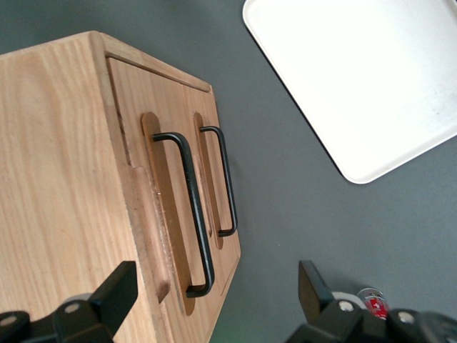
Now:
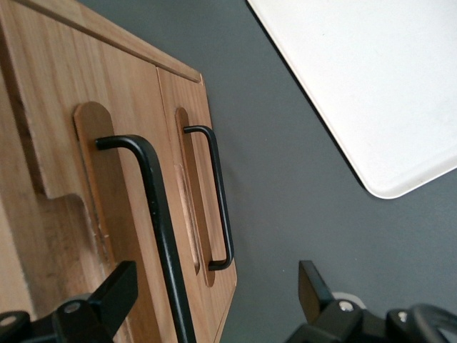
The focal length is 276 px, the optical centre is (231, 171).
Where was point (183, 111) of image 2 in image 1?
[199, 115]
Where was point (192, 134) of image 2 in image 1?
[205, 133]
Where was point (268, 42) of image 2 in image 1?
[264, 59]
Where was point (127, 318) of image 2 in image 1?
[171, 245]
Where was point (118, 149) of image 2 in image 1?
[163, 141]
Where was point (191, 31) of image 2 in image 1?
[202, 51]
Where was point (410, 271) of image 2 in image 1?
[381, 243]
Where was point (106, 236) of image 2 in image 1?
[159, 193]
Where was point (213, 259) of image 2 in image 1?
[222, 228]
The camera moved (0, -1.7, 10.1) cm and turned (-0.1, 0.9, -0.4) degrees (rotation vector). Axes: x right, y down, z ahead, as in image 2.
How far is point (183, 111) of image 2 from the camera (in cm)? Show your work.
Same point in image 1: (199, 115)
Lens distortion: small
Without the rotation = (199, 115) rotated by (0.1, -0.9, 0.4) degrees = (195, 114)
Disparity in x = 195 - 183 = 12 px
Pixels from centre = 195 - 231 = -36 px
Depth = (focal length × move right - pixels from centre × move ahead) / disparity = (276 × 0 - (-36) × 10.1) / 12 = (0 - (-363.6)) / 12 = 363.6 / 12 = 30.3 cm
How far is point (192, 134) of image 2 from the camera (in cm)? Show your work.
Same point in image 1: (205, 133)
Lens distortion: small
Without the rotation = (205, 133) rotated by (0.1, -0.9, 0.4) degrees = (201, 132)
Disparity in x = 201 - 192 = 9 px, too small to triangulate
Depth by eye ≈ 31.4 cm
